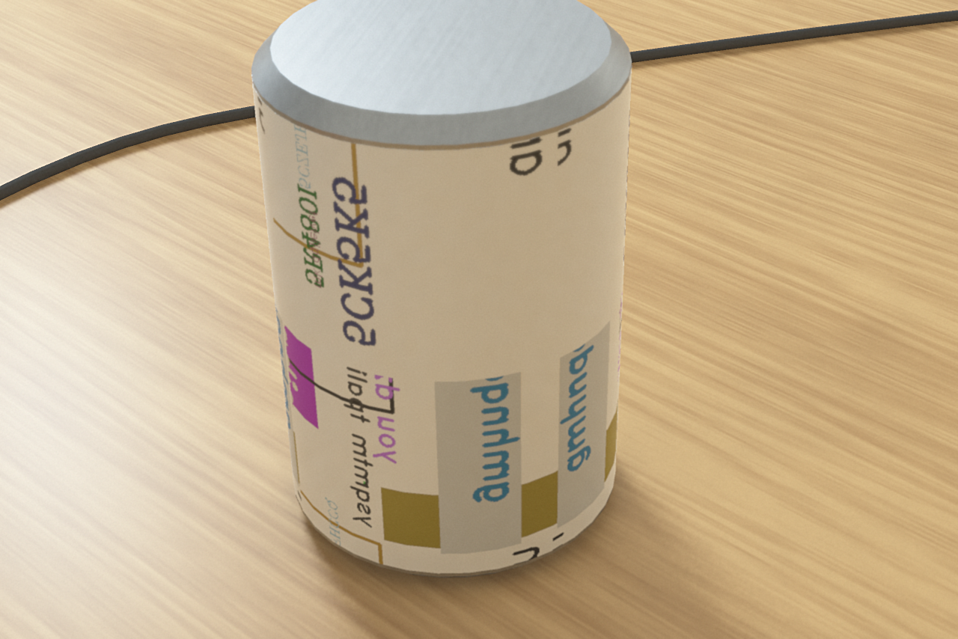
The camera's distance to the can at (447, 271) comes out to twelve inches.
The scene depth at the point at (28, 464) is fifteen inches.
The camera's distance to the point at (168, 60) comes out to twenty-two inches.
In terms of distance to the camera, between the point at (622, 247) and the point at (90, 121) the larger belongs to the point at (90, 121).
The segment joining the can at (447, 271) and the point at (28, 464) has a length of five inches.
